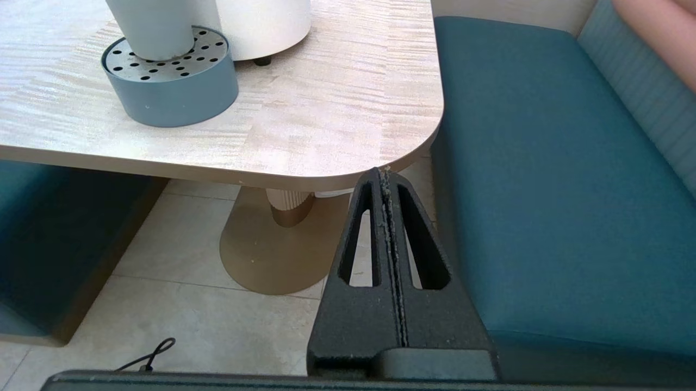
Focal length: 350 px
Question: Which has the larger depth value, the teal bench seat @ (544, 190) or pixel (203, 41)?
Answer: the teal bench seat @ (544, 190)

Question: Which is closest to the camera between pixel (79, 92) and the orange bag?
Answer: no orange bag in view

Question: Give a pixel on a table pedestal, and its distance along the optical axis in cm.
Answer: (272, 250), 110.6 centimetres

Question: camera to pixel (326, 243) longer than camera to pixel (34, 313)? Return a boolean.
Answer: true

